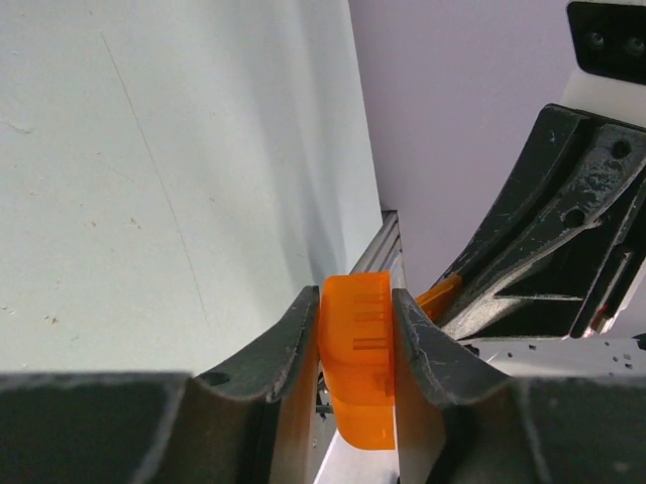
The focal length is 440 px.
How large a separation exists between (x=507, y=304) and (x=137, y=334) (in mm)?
201

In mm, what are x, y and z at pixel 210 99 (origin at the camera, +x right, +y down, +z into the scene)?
(-80, -103, 322)

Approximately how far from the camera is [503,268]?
176mm

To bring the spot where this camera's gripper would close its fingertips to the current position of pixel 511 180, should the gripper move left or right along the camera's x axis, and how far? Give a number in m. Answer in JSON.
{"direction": "right", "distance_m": 0.075}

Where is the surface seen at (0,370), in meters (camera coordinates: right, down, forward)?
(-0.133, 0.053, 0.192)

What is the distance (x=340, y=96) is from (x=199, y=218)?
322 millimetres

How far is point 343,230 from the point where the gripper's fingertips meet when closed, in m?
0.41

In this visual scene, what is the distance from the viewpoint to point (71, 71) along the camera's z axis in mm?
225

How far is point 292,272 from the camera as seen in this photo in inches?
16.83

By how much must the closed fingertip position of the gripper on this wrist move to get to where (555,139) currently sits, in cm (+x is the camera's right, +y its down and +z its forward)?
(9.2, -6.6, 3.8)

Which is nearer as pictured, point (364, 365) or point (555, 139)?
point (364, 365)

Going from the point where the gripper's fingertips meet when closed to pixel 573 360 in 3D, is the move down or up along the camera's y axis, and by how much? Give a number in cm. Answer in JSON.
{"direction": "down", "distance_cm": 10.5}

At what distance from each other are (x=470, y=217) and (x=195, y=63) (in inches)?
21.66

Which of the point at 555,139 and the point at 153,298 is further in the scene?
the point at 153,298

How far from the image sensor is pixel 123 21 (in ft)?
0.84

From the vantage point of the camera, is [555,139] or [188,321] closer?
[555,139]

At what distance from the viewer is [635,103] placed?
178 mm

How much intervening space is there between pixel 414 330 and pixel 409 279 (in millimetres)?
745

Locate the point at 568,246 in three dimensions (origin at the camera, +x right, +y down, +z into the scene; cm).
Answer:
(11.2, 0.2, 18.7)

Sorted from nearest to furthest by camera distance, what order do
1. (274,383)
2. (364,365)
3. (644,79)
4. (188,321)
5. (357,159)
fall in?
(274,383) < (364,365) < (644,79) < (188,321) < (357,159)

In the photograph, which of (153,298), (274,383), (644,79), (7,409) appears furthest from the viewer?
(153,298)

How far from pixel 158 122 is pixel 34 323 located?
13.3 centimetres

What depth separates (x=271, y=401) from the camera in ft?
0.21

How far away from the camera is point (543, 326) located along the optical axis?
0.647ft

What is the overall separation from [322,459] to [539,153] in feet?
1.31

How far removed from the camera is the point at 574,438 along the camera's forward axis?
0.097 feet

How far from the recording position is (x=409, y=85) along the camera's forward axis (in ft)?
2.22
